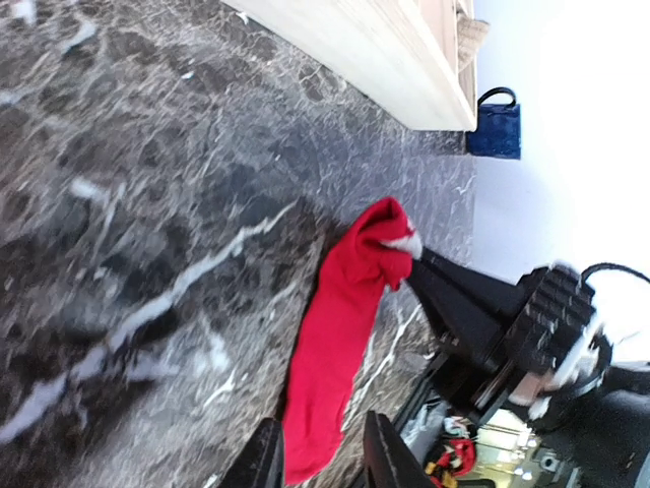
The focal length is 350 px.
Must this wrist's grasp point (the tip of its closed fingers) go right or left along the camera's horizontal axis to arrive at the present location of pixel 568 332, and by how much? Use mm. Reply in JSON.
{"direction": "right", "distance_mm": 83}

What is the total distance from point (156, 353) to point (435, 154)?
0.32 m

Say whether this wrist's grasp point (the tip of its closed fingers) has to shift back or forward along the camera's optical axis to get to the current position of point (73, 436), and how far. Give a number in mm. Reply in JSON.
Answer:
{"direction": "back", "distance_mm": 19}

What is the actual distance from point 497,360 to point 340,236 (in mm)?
106

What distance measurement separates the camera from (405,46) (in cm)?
12.0

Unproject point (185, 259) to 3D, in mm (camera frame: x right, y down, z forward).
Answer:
(-41, 4, 103)

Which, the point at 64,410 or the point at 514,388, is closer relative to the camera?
the point at 64,410

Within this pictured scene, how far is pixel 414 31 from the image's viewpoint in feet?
0.35

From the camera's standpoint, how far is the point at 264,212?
0.13 m

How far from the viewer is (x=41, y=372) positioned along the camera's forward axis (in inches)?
2.55

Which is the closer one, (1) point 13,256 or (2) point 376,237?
(1) point 13,256

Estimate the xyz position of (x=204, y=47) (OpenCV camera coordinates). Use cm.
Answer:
(-3.6, -6.3, 9.6)

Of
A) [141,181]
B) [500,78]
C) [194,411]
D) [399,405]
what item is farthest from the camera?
[500,78]

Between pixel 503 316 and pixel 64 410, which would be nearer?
pixel 64 410

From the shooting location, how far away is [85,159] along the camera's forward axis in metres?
0.07

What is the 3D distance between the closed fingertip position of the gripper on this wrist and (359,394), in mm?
162

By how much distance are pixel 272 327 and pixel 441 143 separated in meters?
0.30

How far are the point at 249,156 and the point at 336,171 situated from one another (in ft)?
0.20

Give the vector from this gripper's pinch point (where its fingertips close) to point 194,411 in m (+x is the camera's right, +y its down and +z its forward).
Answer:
(-0.046, 0.008, 0.021)

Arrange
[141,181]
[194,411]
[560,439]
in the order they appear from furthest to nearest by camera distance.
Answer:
[560,439]
[194,411]
[141,181]

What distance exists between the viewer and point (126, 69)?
7.6 cm

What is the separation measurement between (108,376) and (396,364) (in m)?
0.27

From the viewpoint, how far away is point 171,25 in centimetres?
8.4

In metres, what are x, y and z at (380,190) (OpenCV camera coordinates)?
(0.041, -0.035, 0.222)

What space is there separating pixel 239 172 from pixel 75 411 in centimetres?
9.3

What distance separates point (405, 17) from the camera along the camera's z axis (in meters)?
0.10

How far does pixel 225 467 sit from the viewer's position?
0.416 feet
